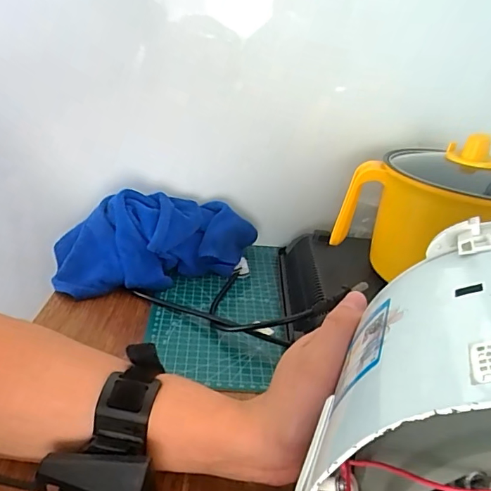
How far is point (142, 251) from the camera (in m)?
0.519
